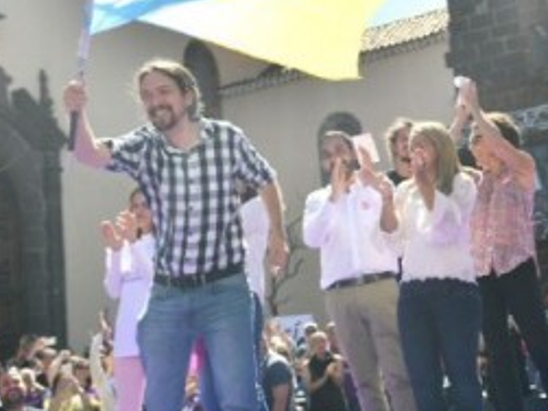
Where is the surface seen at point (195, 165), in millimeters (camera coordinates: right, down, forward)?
(-328, -176, 3794)

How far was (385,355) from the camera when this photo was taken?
468cm

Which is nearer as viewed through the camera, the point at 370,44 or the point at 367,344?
the point at 367,344

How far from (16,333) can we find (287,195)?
27.9ft

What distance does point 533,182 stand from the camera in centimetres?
444

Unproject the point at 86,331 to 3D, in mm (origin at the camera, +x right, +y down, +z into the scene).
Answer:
(-3834, 2576, 18960)

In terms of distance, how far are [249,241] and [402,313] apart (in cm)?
129

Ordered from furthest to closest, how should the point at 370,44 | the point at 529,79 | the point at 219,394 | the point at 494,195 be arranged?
the point at 370,44 → the point at 529,79 → the point at 494,195 → the point at 219,394

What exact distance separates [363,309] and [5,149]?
14.4 meters

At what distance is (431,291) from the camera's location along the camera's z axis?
13.5ft

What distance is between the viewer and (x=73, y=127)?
3.76 m

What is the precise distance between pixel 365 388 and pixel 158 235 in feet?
5.29

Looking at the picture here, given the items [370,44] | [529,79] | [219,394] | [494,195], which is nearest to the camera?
[219,394]

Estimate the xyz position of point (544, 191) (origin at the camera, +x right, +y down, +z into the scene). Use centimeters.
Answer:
(548, -27, 1717)

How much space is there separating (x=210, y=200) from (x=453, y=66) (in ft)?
51.8

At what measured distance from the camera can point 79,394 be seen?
9.33m

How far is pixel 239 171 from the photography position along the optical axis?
3902mm

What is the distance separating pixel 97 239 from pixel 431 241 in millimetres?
16150

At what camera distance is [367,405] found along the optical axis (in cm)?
476

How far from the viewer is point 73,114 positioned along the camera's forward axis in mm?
3683

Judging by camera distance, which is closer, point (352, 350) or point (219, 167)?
point (219, 167)

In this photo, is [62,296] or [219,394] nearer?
[219,394]

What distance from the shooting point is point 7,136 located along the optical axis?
17884 mm
